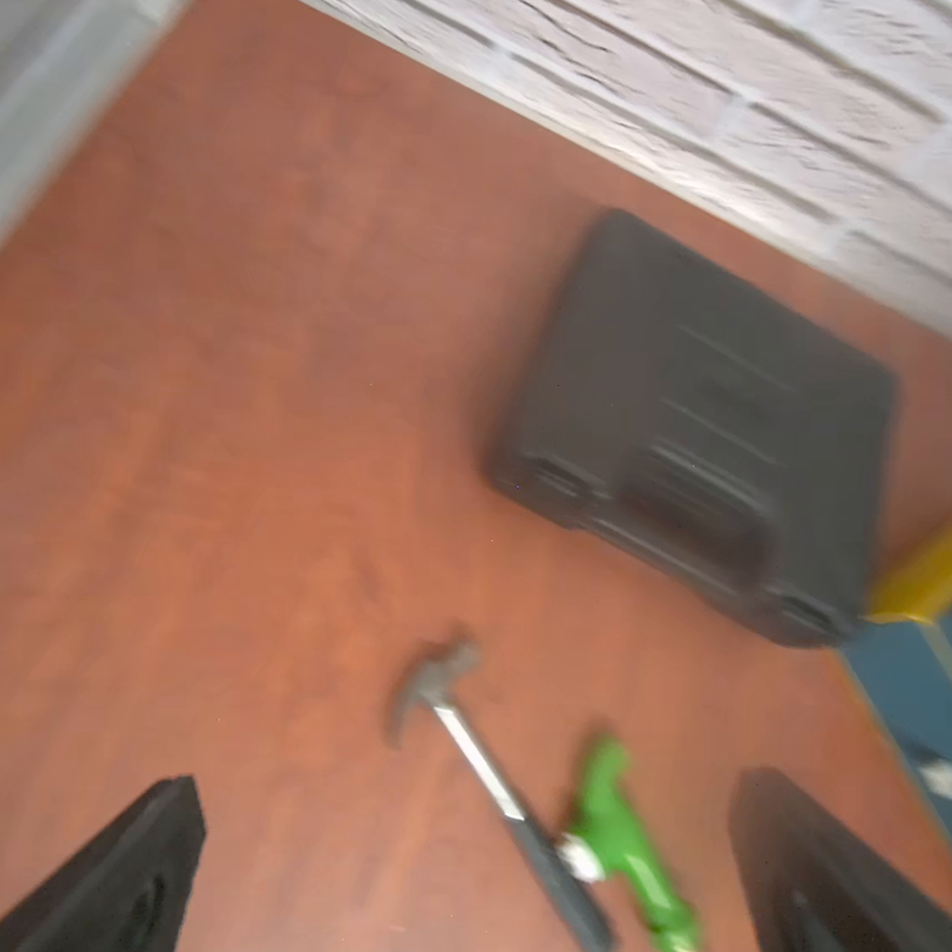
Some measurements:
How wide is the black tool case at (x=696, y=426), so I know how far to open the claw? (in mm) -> about 228 mm
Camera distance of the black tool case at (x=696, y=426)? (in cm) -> about 33.8 cm
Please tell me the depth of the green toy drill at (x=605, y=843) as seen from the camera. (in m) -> about 0.310 m
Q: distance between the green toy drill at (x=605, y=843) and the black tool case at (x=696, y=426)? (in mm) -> about 224 mm
